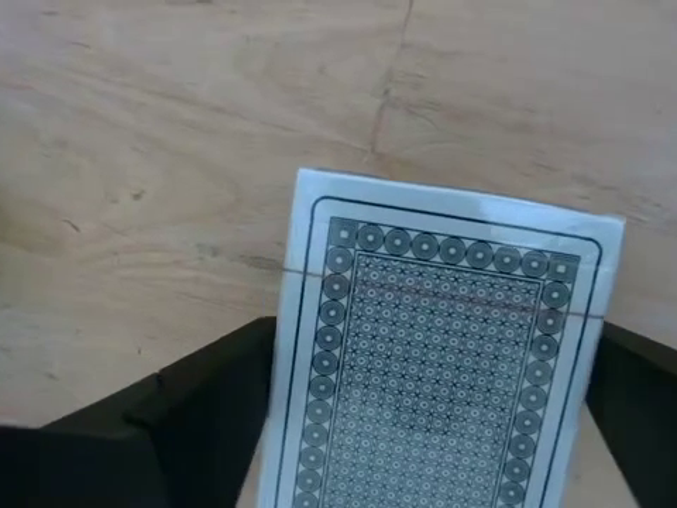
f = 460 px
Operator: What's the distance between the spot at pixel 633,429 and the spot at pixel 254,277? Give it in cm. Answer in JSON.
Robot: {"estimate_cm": 8.9}
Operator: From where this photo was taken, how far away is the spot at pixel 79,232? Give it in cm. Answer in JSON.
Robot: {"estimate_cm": 12.3}
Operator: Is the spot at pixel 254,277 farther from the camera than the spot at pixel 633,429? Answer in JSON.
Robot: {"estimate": true}
